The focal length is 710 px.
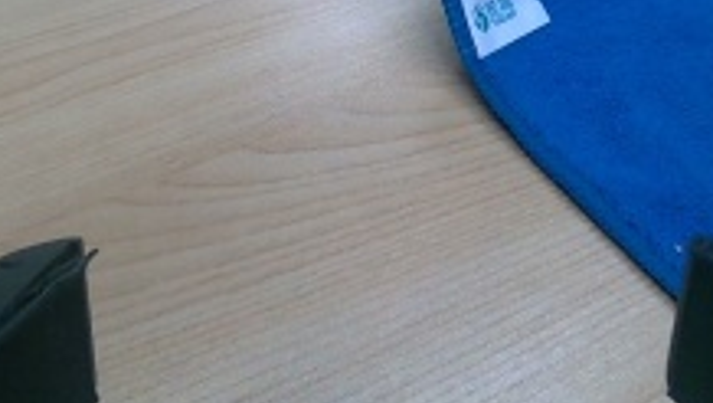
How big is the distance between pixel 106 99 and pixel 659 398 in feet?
0.499

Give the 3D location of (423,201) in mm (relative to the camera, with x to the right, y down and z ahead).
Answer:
(16, 0, 178)

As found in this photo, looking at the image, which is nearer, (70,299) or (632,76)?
(70,299)

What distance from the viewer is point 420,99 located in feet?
0.657

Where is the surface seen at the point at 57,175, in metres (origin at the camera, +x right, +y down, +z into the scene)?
(-0.074, -0.006, 0.171)

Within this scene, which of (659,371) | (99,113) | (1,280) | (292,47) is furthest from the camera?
(292,47)

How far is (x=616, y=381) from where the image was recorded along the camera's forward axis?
0.503ft

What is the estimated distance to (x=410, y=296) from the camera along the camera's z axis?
16.0cm

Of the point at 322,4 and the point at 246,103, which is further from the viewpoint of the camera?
the point at 322,4

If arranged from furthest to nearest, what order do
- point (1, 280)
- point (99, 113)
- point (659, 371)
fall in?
1. point (99, 113)
2. point (659, 371)
3. point (1, 280)

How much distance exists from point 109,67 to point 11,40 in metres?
0.031

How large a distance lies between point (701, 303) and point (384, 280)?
3.10 inches

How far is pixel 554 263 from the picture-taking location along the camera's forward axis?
170 millimetres

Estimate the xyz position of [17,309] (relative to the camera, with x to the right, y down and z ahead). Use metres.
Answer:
(-0.038, 0.012, 0.075)

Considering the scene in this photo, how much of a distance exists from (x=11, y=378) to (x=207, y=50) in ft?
0.481

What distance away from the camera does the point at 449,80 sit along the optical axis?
0.206 m

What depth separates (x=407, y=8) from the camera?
225 mm

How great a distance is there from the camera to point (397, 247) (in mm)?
169

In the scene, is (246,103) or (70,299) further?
(246,103)

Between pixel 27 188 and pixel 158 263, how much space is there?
4.0 cm

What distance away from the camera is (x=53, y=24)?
0.204 m

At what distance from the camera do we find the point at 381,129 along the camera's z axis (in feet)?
0.629

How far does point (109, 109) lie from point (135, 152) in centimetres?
1.7
